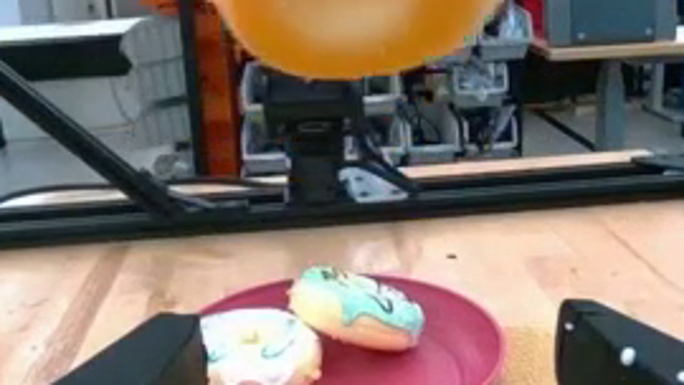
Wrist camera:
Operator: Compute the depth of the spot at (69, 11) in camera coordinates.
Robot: about 4572 millimetres
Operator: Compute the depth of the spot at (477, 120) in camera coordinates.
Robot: about 2246 millimetres
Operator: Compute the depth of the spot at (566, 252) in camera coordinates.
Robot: about 652 millimetres
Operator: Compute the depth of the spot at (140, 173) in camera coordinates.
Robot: about 738 millimetres
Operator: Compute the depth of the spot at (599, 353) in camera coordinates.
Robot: about 94 millimetres
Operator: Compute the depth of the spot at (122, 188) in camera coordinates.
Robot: about 735 millimetres
